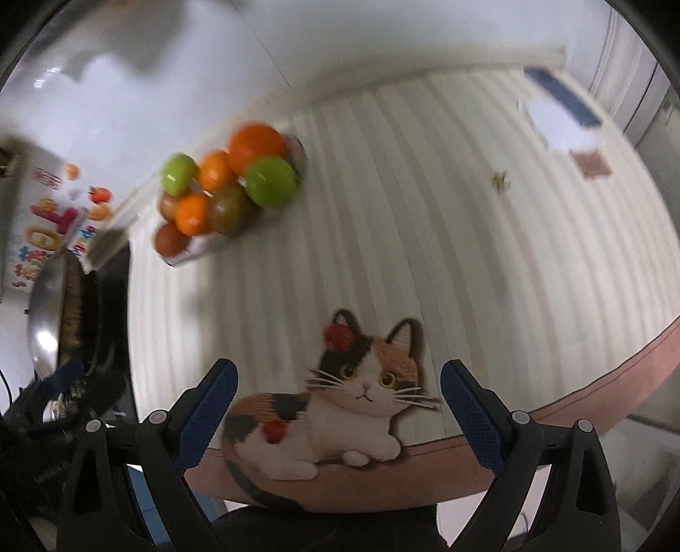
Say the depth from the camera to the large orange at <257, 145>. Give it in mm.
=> Roughly 267 millimeters.
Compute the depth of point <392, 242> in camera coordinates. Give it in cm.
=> It's roughly 26.6 centimeters from the lens.
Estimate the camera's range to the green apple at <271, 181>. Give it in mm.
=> That's 249 millimeters.
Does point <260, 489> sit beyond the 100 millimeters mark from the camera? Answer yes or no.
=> Yes
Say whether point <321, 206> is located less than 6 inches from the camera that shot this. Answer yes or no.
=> No
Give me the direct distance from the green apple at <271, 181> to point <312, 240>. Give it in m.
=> That's roughly 0.083 meters.
